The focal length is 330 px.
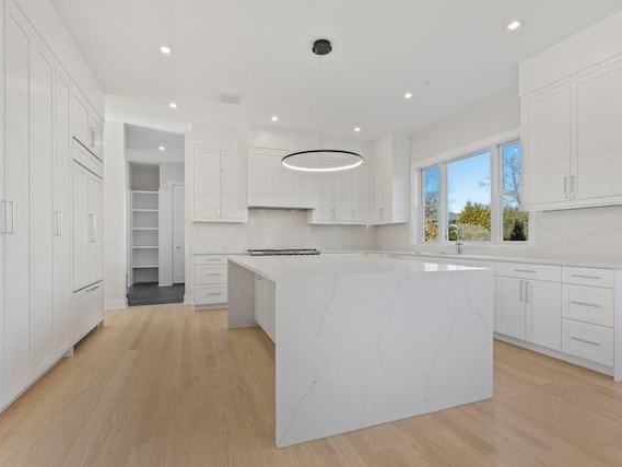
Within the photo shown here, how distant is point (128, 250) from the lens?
7703 millimetres

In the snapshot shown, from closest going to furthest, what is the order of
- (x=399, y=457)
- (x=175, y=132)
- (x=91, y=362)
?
(x=399, y=457), (x=91, y=362), (x=175, y=132)

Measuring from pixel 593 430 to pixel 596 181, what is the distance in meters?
1.99

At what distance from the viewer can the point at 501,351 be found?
311 centimetres

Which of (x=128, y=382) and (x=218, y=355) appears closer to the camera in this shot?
(x=128, y=382)

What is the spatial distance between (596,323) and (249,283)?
330 centimetres

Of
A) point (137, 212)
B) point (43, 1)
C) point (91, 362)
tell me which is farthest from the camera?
point (137, 212)

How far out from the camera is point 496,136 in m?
4.03

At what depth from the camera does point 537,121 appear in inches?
127

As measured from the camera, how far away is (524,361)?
9.38 ft

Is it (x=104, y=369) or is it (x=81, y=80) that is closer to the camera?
(x=104, y=369)

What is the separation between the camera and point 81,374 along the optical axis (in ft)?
8.32

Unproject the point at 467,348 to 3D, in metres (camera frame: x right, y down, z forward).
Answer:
(0.98, 0.72, 2.09)

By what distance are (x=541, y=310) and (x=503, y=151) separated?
2.07 m

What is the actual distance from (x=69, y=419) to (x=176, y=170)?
6.88 m

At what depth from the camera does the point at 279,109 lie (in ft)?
15.0

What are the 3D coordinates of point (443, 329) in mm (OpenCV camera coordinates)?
(807, 587, 2019)

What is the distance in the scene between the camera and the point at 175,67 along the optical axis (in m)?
3.42

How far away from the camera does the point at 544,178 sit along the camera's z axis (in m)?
3.17

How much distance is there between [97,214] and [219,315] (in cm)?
199

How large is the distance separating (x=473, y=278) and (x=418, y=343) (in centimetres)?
56

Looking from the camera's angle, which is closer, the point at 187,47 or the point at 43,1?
the point at 43,1

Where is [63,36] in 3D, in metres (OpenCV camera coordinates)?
(-2.07, -1.65, 2.74)
